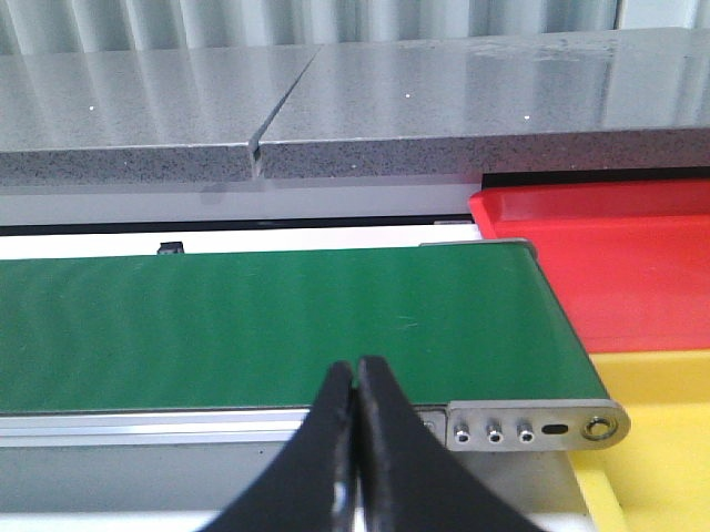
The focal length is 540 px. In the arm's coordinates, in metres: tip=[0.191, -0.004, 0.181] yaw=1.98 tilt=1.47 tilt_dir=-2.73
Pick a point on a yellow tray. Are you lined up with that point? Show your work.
Yellow tray: at (647, 484)
Going straight down, the gripper lands: below the image
Offset right in the image ~ 0.143 m
Offset up in the image ~ 0.113 m
Image right, in the arm's axes = (cos(yaw), sin(yaw)) = (cos(1.98), sin(1.98)) = (-0.398, 0.917)
Image up, in the arm's axes = (-sin(yaw), cos(yaw)) = (-0.917, -0.398)
Move = offset right * image right + offset up * image up = 0.143 * (-0.398, 0.917) + 0.113 * (-0.917, -0.398) = (-0.161, 0.086) m
Goal = tip + move = (0.191, -0.004) + (-0.161, 0.086) = (0.030, 0.082) m
Length of the move = sqrt((-0.161)**2 + 0.086**2) = 0.183 m
Lined up (within 0.02 m)? 0.183 >= 0.02, so no
